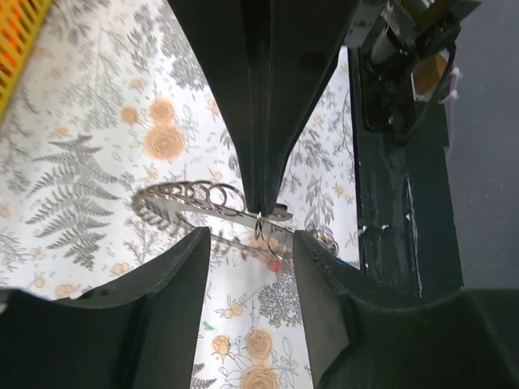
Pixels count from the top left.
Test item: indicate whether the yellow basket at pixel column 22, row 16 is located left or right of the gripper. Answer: left
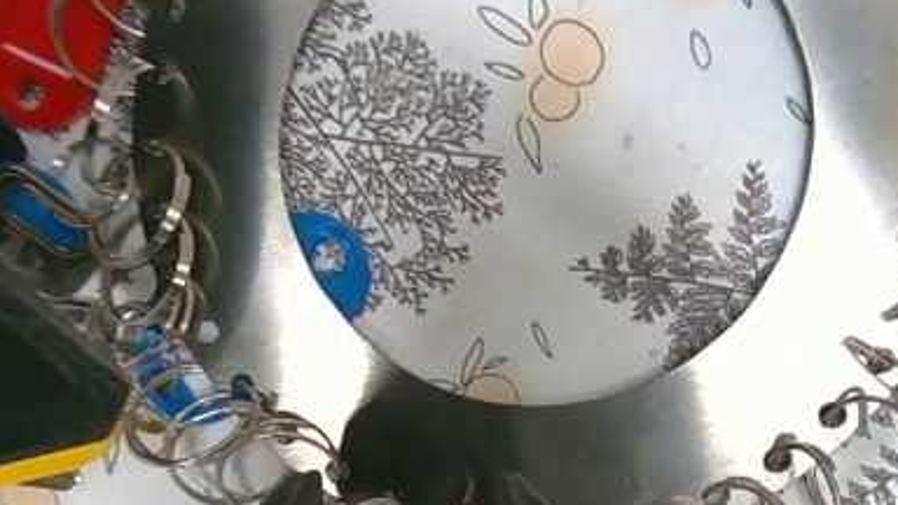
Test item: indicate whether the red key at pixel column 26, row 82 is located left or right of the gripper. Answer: left
